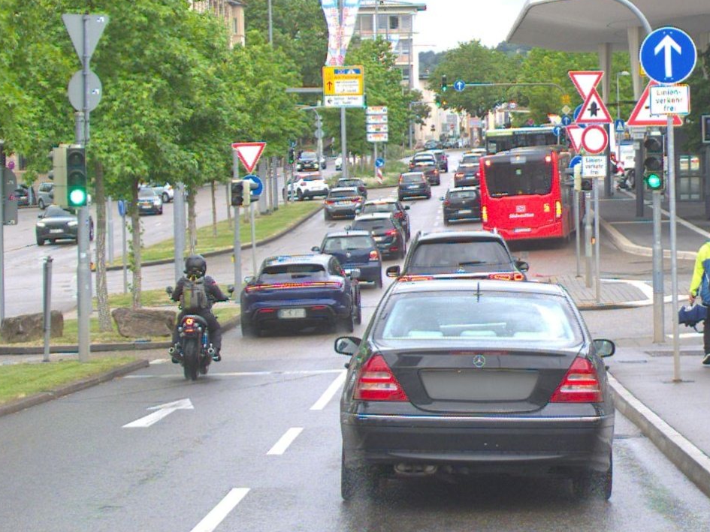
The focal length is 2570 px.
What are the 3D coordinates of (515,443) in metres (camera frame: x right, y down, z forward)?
(0.92, 1.02, 14.85)

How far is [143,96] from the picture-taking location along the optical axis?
44.4 m

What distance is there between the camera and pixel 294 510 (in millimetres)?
15663

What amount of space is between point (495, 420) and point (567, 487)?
1.16m

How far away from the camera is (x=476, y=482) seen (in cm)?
1527

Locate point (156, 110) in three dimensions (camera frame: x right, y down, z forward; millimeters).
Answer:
(-3381, -2638, 44225)

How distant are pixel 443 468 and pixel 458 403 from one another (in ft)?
1.26

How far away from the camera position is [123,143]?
43662mm

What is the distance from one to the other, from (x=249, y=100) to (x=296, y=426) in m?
30.0

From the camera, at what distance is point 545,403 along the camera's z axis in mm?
14615

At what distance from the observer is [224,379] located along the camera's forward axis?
106 feet

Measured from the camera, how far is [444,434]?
14.8 metres

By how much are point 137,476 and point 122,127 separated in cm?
2642

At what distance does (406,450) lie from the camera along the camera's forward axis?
14.8 m

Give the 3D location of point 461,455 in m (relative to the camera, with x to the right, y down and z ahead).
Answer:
(0.61, 1.08, 14.74)

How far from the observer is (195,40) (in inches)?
1766
